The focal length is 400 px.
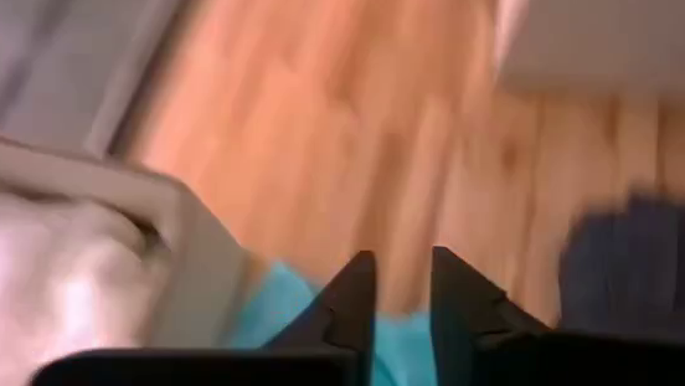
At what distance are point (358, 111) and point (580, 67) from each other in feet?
0.836

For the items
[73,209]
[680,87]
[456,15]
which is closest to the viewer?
[73,209]

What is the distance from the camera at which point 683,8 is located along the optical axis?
0.334 m

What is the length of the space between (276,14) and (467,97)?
0.293 meters

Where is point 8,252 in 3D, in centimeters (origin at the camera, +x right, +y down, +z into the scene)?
(-25.7, 4.6, 31.1)

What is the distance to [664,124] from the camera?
45.8 cm

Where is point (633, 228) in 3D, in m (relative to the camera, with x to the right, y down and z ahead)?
(0.260, 0.032, 0.349)

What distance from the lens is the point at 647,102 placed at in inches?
18.24

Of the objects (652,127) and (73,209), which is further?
(652,127)

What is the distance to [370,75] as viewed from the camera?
526 millimetres

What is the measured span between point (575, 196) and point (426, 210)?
6.61 inches

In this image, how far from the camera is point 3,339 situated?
0.936ft

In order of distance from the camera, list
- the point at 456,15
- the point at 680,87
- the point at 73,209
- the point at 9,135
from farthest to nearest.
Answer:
the point at 456,15 → the point at 680,87 → the point at 73,209 → the point at 9,135

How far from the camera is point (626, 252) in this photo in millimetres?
347

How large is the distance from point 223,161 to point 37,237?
0.224 metres

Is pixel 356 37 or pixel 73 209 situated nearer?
pixel 73 209

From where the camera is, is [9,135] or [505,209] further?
[505,209]

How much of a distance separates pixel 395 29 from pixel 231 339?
0.438 metres

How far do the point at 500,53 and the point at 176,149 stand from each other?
0.418m

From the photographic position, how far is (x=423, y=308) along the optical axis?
1.409 feet

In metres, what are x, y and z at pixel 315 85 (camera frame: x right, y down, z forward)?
(-0.035, -0.141, 0.531)

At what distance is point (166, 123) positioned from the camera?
1.769 feet

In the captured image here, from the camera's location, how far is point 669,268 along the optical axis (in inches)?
13.05
